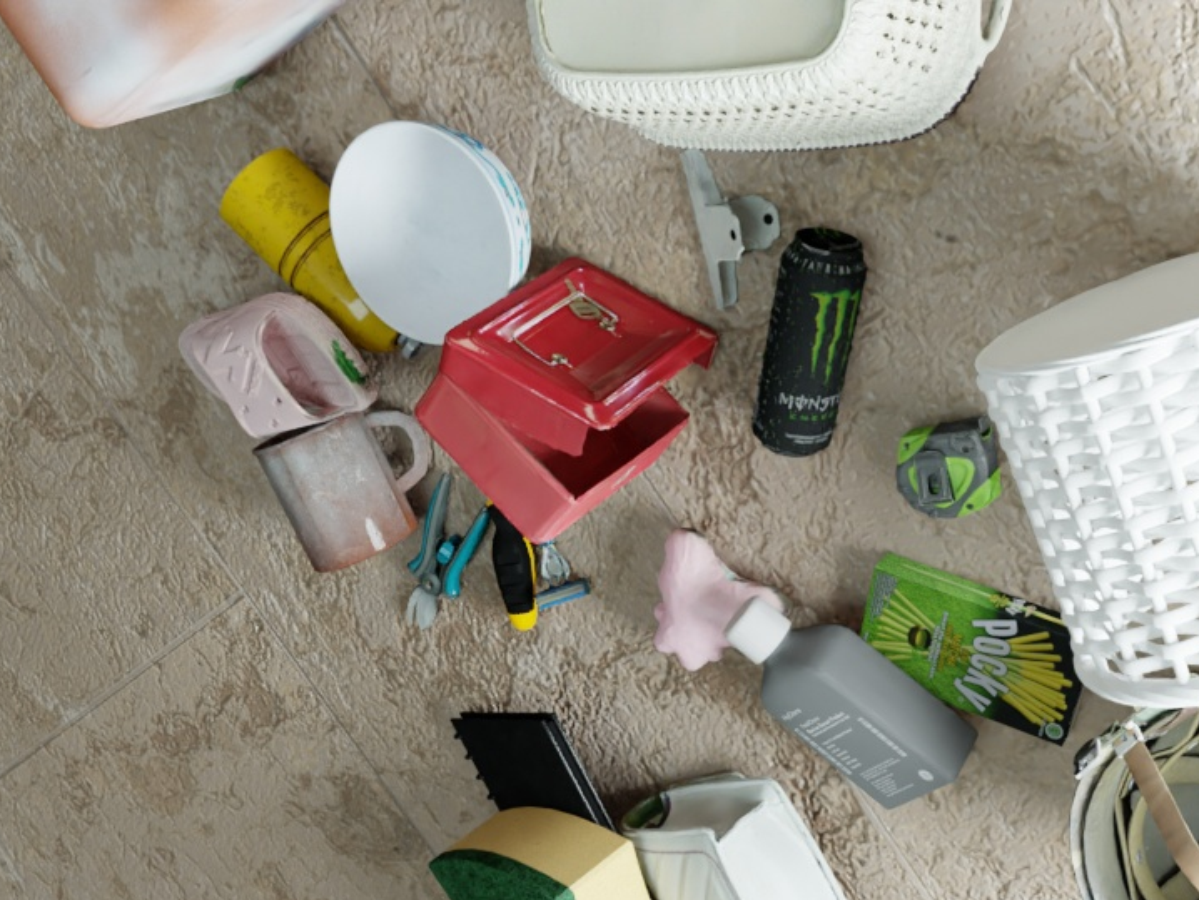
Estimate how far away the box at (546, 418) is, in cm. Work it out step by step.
Opposite edges: (492, 504), (696, 320)
Actual span ≈ 17.7 cm
Span in the image = sqrt((696 - 492)^2 + (504 - 320)^2) = 275 px
Focal length ≈ 1530 px
Depth = focal length * actual span / span in the image = 1530 * 17.7 / 275 = 98.5 cm
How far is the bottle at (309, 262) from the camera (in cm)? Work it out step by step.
Opposite edges: (240, 170), (418, 350)
Actual span ≈ 17.8 cm
Span in the image = sqrt((418 - 240)^2 + (350 - 170)^2) = 253 px
Depth = focal length * actual span / span in the image = 1530 * 17.8 / 253 = 107.6 cm
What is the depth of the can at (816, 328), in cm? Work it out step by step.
Opposite edges: (831, 228), (786, 455)
Actual span ≈ 14.3 cm
Span in the image = sqrt((831 - 786)^2 + (455 - 228)^2) = 231 px
Depth = focal length * actual span / span in the image = 1530 * 14.3 / 231 = 94.7 cm
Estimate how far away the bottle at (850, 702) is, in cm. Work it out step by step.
Opposite edges: (737, 614), (949, 784)
Actual span ≈ 18.2 cm
Span in the image = sqrt((949 - 737)^2 + (784 - 614)^2) = 272 px
Depth = focal length * actual span / span in the image = 1530 * 18.2 / 272 = 102.4 cm
